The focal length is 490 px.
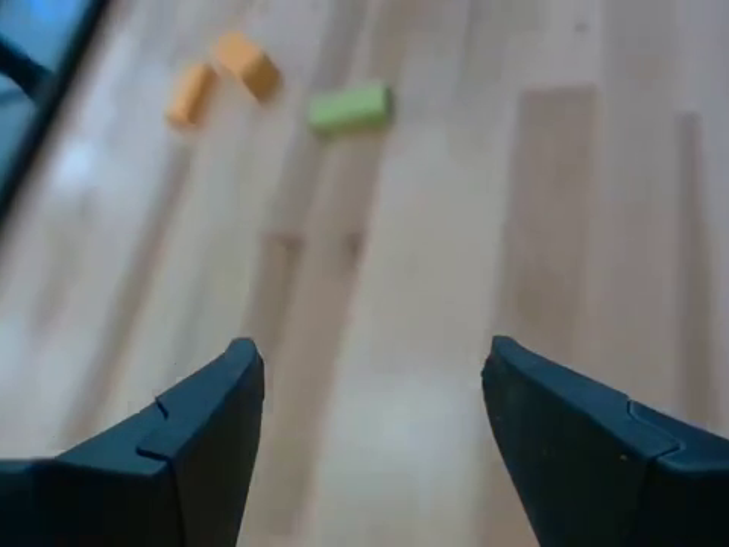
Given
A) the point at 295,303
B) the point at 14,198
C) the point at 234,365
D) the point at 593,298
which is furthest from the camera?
the point at 14,198

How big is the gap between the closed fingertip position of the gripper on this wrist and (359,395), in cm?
19.5

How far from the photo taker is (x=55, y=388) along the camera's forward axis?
373mm

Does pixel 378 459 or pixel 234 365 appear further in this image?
pixel 378 459

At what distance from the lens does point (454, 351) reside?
289 mm

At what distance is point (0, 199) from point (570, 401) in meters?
0.58

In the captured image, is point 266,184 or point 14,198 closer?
point 266,184

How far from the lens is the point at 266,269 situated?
34.8 cm

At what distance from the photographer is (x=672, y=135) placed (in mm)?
294

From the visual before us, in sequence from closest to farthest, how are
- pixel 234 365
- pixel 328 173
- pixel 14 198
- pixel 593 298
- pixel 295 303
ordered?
1. pixel 234 365
2. pixel 593 298
3. pixel 295 303
4. pixel 328 173
5. pixel 14 198

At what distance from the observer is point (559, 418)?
0.08 metres

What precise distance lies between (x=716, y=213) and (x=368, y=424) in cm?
22.0

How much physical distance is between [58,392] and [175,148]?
225 mm

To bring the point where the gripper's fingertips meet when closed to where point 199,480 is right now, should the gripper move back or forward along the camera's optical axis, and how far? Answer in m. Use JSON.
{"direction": "back", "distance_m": 0.044}

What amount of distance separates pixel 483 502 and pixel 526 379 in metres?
0.20

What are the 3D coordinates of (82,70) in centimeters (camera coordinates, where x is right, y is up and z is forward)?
(-30.8, 22.2, 51.3)

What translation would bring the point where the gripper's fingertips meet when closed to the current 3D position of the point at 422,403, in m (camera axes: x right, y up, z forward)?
(0.032, -0.054, 0.175)

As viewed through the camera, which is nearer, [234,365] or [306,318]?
[234,365]

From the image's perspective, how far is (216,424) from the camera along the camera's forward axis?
0.232 feet

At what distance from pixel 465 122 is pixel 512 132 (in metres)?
0.03

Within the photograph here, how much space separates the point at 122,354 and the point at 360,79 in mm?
281

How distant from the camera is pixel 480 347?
0.29 meters

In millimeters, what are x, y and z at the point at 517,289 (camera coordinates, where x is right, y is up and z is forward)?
(87, -9, 290)

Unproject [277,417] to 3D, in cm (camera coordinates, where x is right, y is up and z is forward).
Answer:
(-5.6, -9.1, 30.8)

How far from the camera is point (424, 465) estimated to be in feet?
0.89

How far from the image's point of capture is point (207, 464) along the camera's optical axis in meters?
0.07

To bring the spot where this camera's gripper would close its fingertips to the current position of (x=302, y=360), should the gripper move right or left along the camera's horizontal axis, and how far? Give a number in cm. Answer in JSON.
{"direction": "left", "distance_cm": 4.2}
